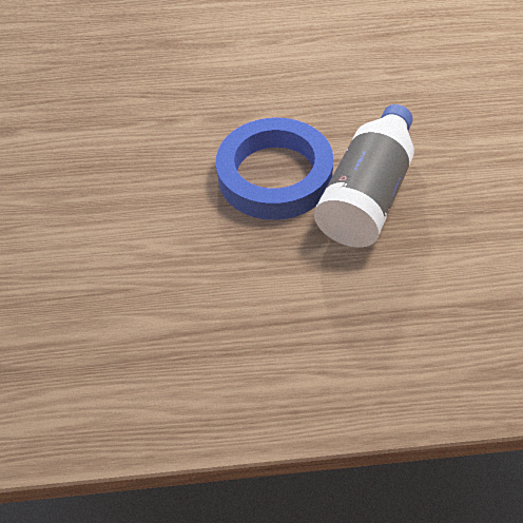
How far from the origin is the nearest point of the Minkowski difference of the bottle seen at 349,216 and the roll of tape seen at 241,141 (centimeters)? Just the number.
0.6
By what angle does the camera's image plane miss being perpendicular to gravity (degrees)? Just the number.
35
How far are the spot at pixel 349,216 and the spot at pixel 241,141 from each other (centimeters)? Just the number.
14.5
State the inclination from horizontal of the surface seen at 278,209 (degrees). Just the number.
90
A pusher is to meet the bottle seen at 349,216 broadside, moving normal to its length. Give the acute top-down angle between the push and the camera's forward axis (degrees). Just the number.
65
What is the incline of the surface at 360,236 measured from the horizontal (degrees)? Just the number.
90
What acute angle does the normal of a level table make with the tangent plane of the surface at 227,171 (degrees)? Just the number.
90
